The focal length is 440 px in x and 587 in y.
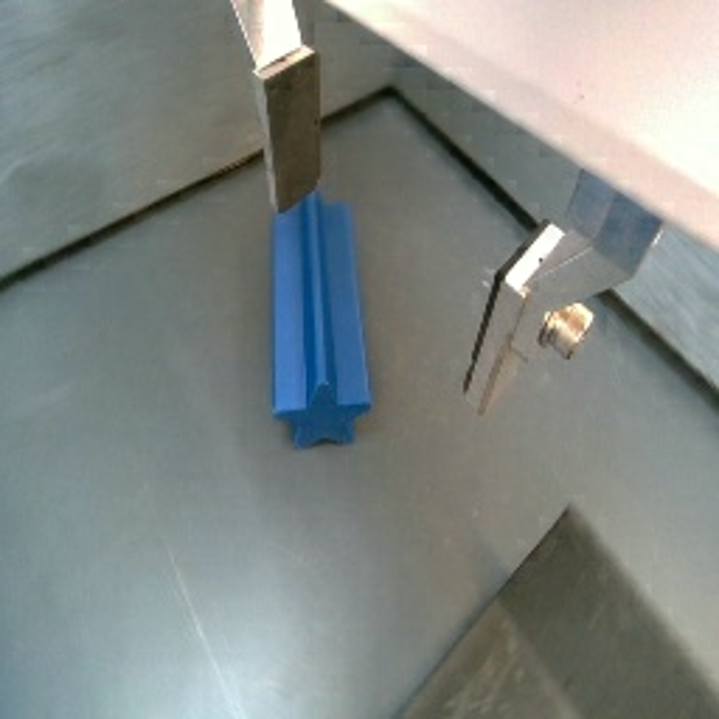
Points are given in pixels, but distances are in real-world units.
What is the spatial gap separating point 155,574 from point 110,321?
113 millimetres

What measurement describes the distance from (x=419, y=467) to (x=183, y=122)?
215mm

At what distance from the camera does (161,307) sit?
24.5cm

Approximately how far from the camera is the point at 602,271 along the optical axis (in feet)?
0.31

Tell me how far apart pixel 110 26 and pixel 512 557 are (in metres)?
0.30

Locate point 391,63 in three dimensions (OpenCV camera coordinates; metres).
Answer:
(0.032, -0.174, 0.339)

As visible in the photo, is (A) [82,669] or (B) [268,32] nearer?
(B) [268,32]

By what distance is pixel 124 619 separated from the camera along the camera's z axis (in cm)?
17.4

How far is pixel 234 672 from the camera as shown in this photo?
6.58 inches

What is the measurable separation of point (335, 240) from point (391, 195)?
0.08 metres

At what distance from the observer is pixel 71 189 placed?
251mm

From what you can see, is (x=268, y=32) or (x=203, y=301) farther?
(x=203, y=301)

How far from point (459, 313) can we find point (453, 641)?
13.2cm

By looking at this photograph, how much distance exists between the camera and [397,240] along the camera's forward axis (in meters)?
0.28

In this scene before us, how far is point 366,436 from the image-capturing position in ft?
0.70

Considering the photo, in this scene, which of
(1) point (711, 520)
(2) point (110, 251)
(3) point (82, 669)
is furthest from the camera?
(2) point (110, 251)

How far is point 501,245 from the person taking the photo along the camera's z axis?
10.93 inches

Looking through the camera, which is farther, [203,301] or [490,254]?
[490,254]

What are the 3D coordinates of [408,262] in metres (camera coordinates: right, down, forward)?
(0.035, -0.046, 0.268)

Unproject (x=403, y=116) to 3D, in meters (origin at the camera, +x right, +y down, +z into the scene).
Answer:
(0.040, -0.142, 0.337)

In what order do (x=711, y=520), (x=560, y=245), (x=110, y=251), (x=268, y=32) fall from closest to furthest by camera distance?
(x=560, y=245) < (x=268, y=32) < (x=711, y=520) < (x=110, y=251)

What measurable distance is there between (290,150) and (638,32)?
0.12 m

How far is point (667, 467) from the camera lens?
8.36 inches
